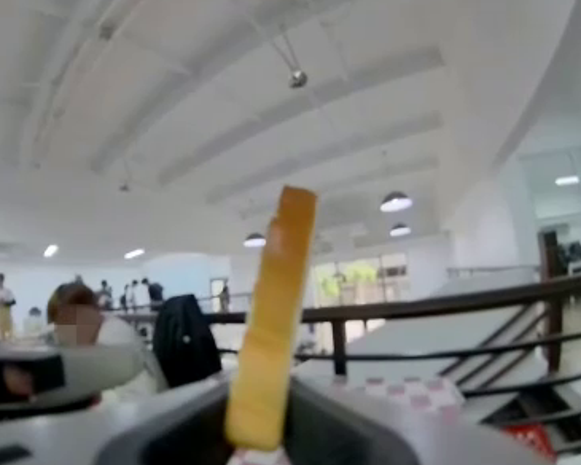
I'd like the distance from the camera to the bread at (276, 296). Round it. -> 10 cm
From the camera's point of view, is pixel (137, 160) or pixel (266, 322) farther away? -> pixel (137, 160)
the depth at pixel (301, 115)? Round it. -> 343 cm
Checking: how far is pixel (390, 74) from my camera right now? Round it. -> 278 cm
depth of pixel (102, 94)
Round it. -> 217 cm
